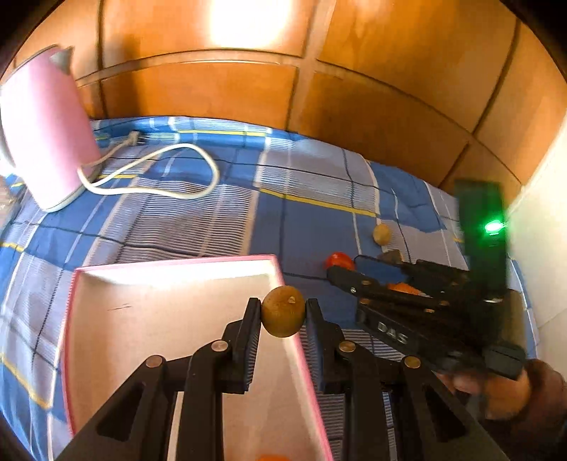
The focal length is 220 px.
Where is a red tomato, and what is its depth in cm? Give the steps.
Location: (341, 260)
Endpoints: (326, 259), (353, 261)
Apparent size = sqrt((353 - 326)^2 + (261 - 259)^2) = 27 px
Real size ≈ 2.8 cm
Distance from the camera = focal length * real size / apparent size = 220 * 2.8 / 27 = 22.8 cm
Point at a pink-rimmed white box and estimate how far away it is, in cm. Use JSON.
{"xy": [127, 312], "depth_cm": 14.8}
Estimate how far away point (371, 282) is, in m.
0.152
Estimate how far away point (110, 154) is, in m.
0.251
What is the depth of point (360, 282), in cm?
15.9
